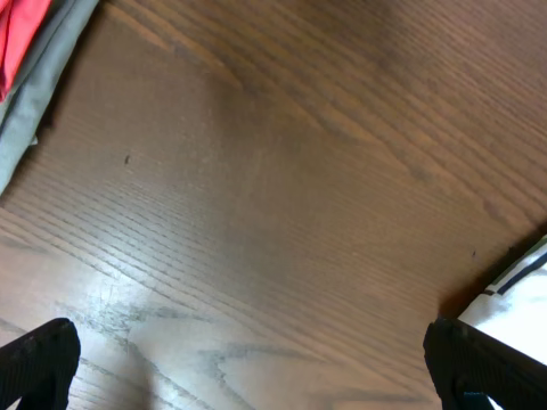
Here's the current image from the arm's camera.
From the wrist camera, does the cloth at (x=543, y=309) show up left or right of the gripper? Right
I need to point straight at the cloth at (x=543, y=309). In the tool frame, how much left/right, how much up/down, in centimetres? Right: 26 cm, down: 15 cm
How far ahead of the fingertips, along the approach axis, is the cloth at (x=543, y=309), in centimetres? Approximately 18 cm
